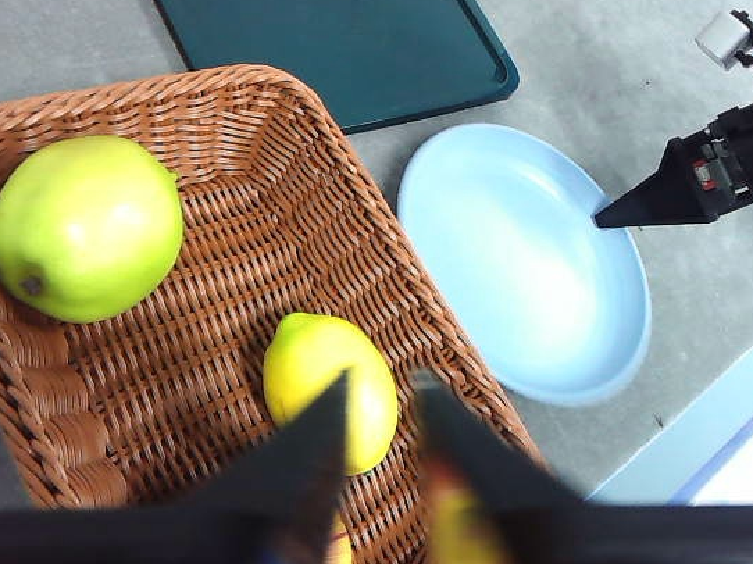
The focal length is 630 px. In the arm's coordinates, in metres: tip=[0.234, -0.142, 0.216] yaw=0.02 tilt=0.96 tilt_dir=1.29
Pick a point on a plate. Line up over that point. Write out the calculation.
Plate: pixel (528, 271)
Where the gripper would land: (208, 543)
Error right in the image: about 0.195 m
Error up in the image: about 0.183 m
Image right, in the arm's axes = (cos(yaw), sin(yaw)) = (cos(0.02), sin(0.02)) = (1.000, 0.020)
Image up, in the arm's axes = (-sin(yaw), cos(yaw)) = (-0.020, 1.000)
Move = error right * image right + error up * image up = 0.195 * (1.000, 0.020) + 0.183 * (-0.020, 1.000) = (0.191, 0.187) m
Target = tip + move = (0.234, -0.142) + (0.191, 0.187) = (0.425, 0.045) m
Distance to move = sqrt(0.191^2 + 0.187^2) = 0.267 m
Lined up before the move (within 0.02 m)? 0.267 >= 0.02, so no
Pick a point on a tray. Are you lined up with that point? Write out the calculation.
Tray: pixel (327, 21)
Where the gripper would land: (208, 543)
Error right in the image: about 0.033 m
Error up in the image: about 0.351 m
Image right, in the arm's axes = (cos(yaw), sin(yaw)) = (cos(0.02), sin(0.02)) = (1.000, 0.020)
Image up, in the arm's axes = (-sin(yaw), cos(yaw)) = (-0.020, 1.000)
Move = error right * image right + error up * image up = 0.033 * (1.000, 0.020) + 0.351 * (-0.020, 1.000) = (0.026, 0.352) m
Target = tip + move = (0.234, -0.142) + (0.026, 0.352) = (0.260, 0.210) m
Distance to move = sqrt(0.026^2 + 0.352^2) = 0.353 m
Lined up (within 0.02 m)? 0.353 >= 0.02, so no
